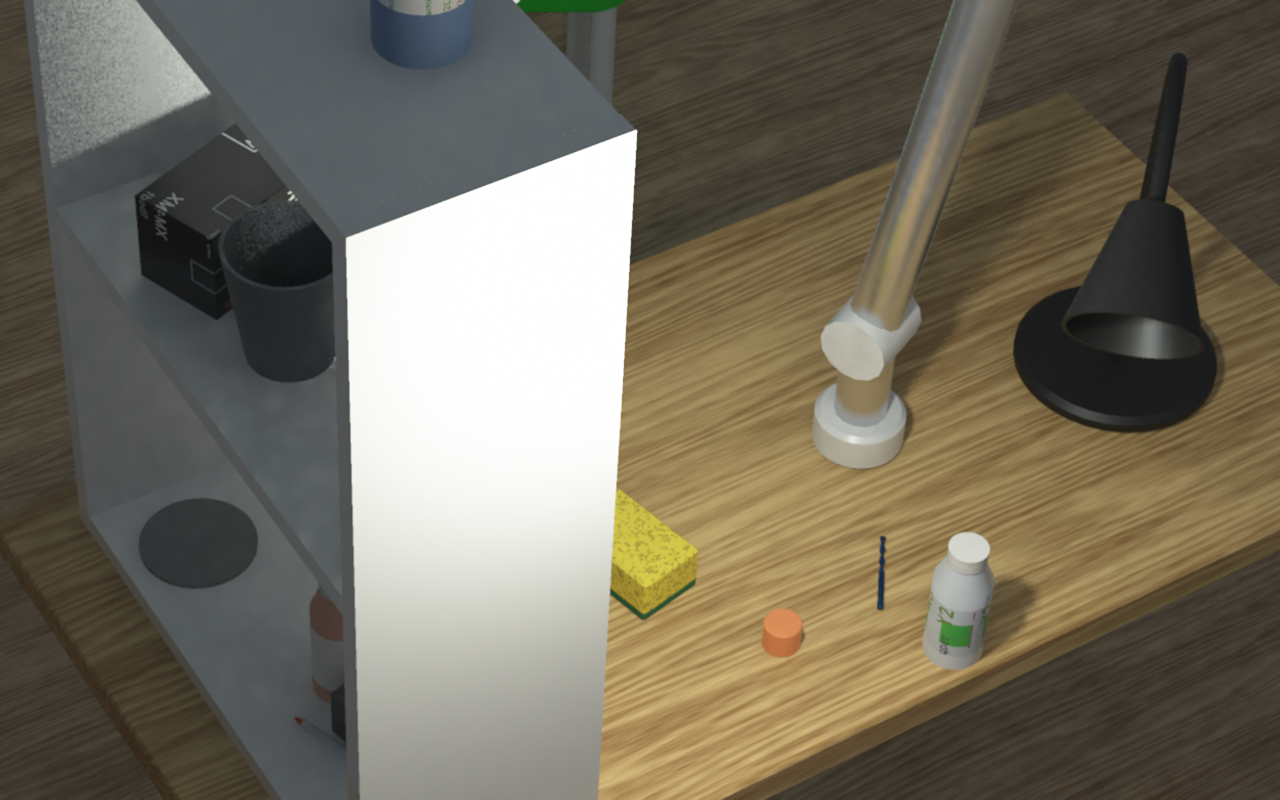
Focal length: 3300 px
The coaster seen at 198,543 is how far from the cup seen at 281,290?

roughly 0.44 metres

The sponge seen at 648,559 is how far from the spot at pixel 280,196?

roughly 0.44 metres

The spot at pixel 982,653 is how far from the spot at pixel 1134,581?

roughly 0.14 metres

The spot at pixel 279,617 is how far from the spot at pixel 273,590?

roughly 0.03 metres

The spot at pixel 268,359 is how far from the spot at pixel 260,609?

roughly 0.34 metres

